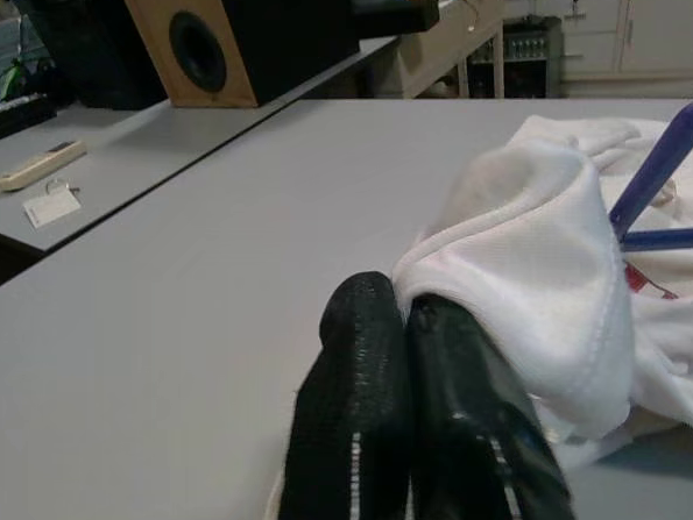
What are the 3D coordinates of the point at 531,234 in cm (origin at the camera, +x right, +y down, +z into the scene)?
(3.4, -0.5, 8.7)

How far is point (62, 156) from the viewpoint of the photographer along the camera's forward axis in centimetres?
63.1

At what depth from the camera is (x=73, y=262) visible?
1.338ft

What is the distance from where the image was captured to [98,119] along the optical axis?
80.3 centimetres

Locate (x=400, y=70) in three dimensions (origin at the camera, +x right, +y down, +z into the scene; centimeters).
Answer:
(9.9, -35.0, 86.5)

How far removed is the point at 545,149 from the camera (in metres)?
0.093

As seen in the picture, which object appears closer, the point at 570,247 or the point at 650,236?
the point at 570,247

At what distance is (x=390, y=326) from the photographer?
7.2 cm

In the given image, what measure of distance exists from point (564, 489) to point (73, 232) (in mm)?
493

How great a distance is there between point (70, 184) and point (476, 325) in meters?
0.614

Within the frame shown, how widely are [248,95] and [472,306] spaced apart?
2.068 feet

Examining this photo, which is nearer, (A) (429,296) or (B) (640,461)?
(A) (429,296)

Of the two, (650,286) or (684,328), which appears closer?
(684,328)

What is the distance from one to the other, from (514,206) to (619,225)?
3.6 cm

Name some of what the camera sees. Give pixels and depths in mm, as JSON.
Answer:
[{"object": "white garment", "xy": [543, 262], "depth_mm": 85}]

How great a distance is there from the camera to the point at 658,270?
0.213 metres

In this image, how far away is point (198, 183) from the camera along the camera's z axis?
0.483 m

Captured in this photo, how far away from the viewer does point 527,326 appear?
77mm
